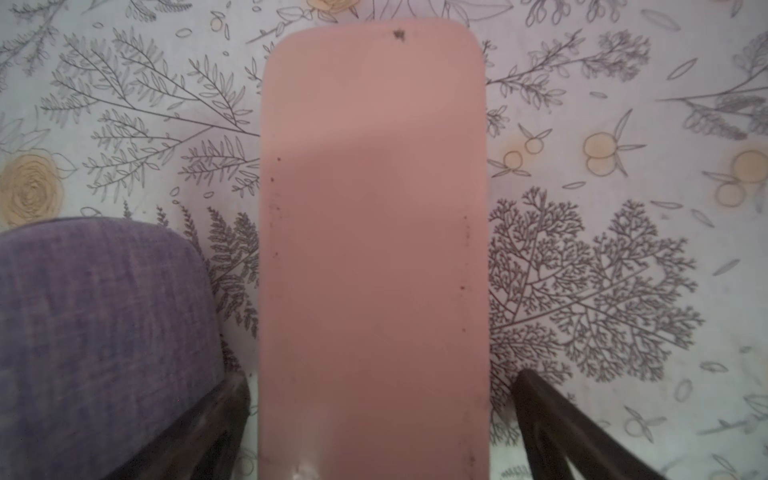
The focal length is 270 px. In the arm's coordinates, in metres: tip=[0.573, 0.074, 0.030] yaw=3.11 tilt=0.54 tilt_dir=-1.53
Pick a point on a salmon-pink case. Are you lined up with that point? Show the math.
Salmon-pink case: pixel (375, 249)
Spot straight below the gripper: (382, 372)
Offset right in the image: about -0.001 m
Offset up in the image: about 0.046 m
Image right, in the arm's axes = (cos(yaw), sin(yaw)) = (cos(3.11), sin(3.11)) = (-1.000, 0.032)
Image up, in the arm's axes = (-sin(yaw), cos(yaw)) = (-0.032, -1.000)
Move = offset right * image right + offset up * image up = -0.001 * (-1.000, 0.032) + 0.046 * (-0.032, -1.000) = (0.000, -0.046) m
Goal = tip + move = (0.573, 0.074) + (0.000, -0.046) = (0.573, 0.028) m
Length of the move = sqrt(0.000^2 + (-0.046)^2) = 0.046 m
Lined up (within 0.02 m)? 0.046 >= 0.02, so no
